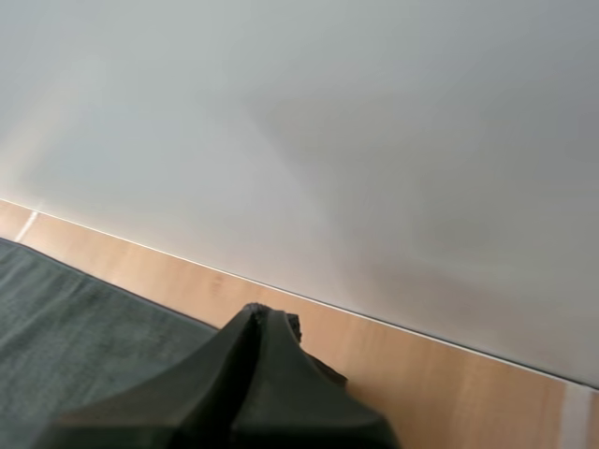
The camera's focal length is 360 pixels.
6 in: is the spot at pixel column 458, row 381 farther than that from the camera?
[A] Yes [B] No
A
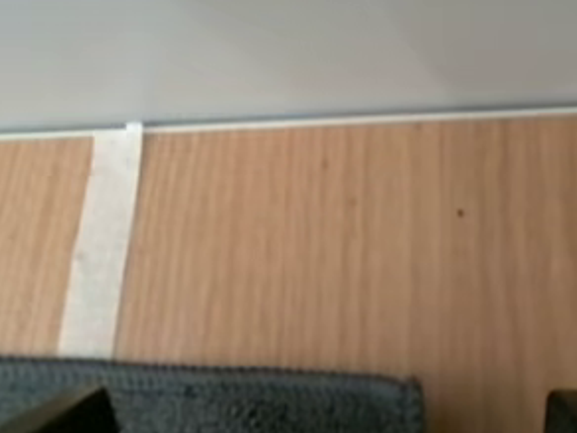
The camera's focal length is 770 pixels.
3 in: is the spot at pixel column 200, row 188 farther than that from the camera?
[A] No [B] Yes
B
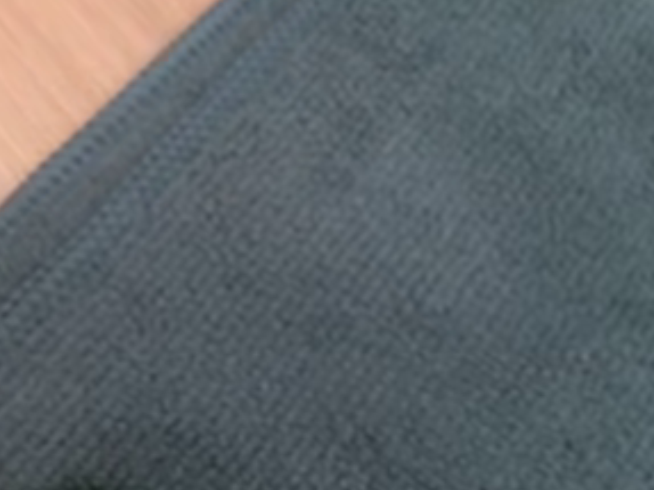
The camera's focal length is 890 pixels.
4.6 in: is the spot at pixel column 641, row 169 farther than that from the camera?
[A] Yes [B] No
A
